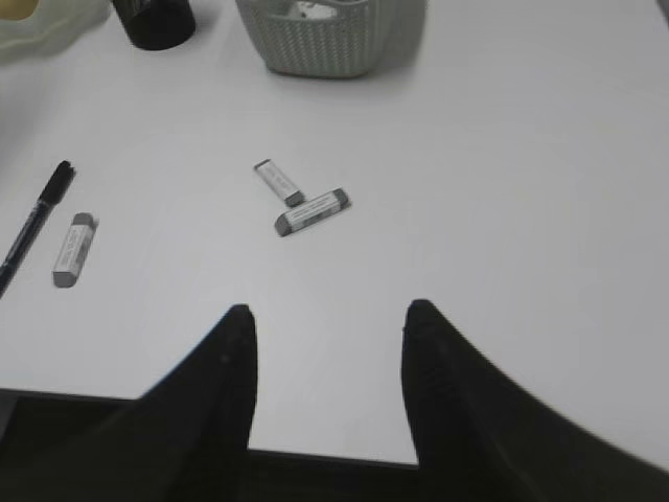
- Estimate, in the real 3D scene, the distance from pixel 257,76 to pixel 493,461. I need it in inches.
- Around 20.2 inches.
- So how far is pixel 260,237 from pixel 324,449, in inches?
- They're about 6.6 inches apart.
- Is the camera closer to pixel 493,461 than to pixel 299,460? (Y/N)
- Y
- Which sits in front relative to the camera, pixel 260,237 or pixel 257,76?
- Pixel 260,237 is closest.
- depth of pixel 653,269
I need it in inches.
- It's 14.6 inches away.
